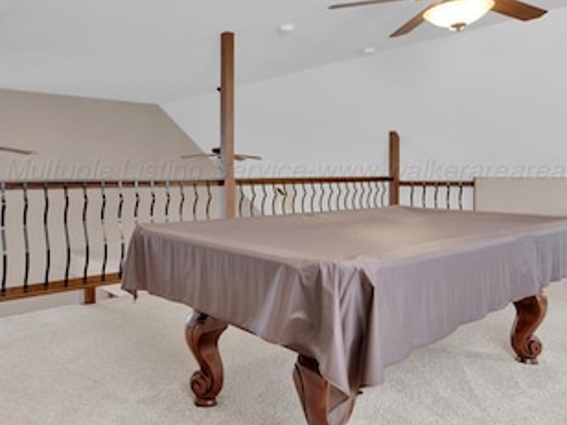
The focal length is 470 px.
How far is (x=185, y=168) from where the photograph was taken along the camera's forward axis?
764 centimetres

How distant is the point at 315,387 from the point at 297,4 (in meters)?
2.95

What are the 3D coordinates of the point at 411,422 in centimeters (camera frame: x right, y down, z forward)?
(48, 82, 207)

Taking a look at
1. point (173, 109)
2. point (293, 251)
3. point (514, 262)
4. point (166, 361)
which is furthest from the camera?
point (173, 109)

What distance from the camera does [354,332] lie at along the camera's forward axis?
1.38 metres

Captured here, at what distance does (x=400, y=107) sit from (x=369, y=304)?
173 inches

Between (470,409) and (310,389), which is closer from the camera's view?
(310,389)

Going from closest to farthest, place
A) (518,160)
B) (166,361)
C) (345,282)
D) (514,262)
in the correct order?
(345,282)
(514,262)
(166,361)
(518,160)

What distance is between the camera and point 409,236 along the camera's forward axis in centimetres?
203

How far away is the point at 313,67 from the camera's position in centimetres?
522

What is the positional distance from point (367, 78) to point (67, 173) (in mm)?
4156

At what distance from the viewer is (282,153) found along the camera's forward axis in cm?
689

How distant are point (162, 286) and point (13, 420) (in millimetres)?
803

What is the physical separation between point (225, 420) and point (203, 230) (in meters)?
0.77

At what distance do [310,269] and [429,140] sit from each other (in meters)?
4.68

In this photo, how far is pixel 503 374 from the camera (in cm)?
258

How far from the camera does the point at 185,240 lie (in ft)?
6.08

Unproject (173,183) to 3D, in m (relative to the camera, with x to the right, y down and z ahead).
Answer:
(-0.93, -0.25, 3.84)

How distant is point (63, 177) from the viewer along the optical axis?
6.16m

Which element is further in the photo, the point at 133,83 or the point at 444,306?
the point at 133,83

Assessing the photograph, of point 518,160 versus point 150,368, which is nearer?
point 150,368

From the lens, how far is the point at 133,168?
22.6 ft

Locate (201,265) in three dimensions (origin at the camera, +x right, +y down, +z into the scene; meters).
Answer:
(-0.32, 0.19, 1.76)
